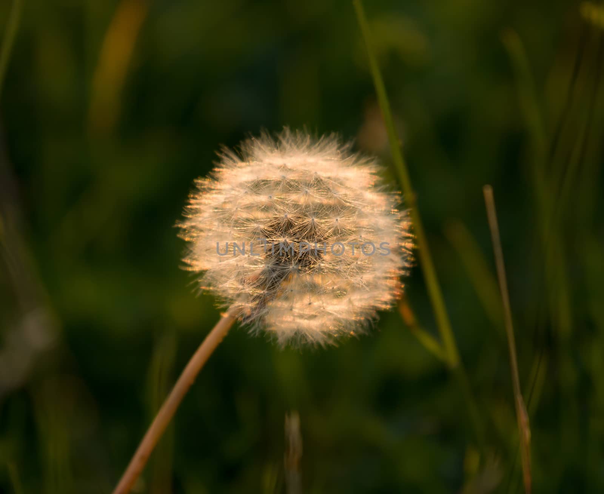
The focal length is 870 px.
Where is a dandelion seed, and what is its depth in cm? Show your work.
Position in the image: (299, 237)
Endpoints: (197, 186), (400, 287)
Apparent size = √((400 - 197)² + (287 - 186)²) = 227 px
Physical size ≈ 4.2 cm
Distance = focal length × physical size / apparent size = 870 × 4.2 / 227 = 16.1 cm
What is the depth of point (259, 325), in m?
0.149
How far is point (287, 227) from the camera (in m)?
0.158
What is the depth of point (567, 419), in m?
0.192
